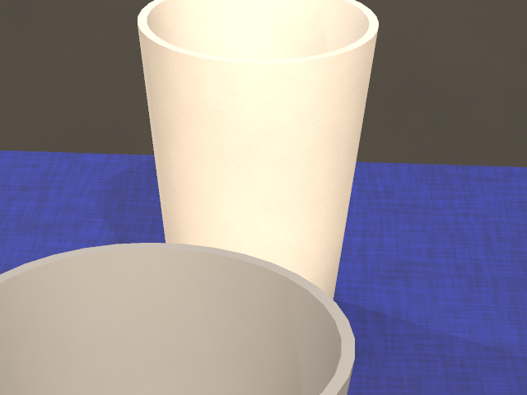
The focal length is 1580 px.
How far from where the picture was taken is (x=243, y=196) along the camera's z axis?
49.3 centimetres

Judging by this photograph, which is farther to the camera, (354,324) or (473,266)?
(473,266)

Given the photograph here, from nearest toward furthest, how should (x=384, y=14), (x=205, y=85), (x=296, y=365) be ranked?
(x=296, y=365), (x=205, y=85), (x=384, y=14)

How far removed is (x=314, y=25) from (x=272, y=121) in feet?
0.216

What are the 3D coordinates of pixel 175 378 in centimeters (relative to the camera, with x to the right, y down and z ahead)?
(-2.2, 4.5, 39.4)

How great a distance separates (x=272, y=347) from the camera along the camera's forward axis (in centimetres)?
38.0

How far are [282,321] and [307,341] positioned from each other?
1.0 centimetres

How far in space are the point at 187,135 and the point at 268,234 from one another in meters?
0.041

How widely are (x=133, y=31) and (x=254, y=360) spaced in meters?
0.561

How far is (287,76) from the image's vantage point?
0.472 metres

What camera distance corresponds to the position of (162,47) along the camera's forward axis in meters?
0.480

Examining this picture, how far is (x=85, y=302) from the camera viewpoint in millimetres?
384

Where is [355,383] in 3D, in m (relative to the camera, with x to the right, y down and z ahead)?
(0.030, 0.060, 0.513)

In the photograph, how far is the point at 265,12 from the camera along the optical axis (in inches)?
21.15

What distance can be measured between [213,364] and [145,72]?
13.9 cm

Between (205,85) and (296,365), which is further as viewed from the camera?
(205,85)

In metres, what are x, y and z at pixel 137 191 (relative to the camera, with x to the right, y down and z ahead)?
(-0.051, -0.002, 0.639)

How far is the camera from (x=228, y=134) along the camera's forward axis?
0.482 m

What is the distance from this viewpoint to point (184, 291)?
0.387m

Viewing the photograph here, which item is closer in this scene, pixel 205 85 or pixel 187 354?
pixel 187 354

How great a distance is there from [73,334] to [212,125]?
0.116 meters

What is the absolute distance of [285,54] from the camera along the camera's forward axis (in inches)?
21.29

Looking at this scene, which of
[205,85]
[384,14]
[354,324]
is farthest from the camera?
[384,14]
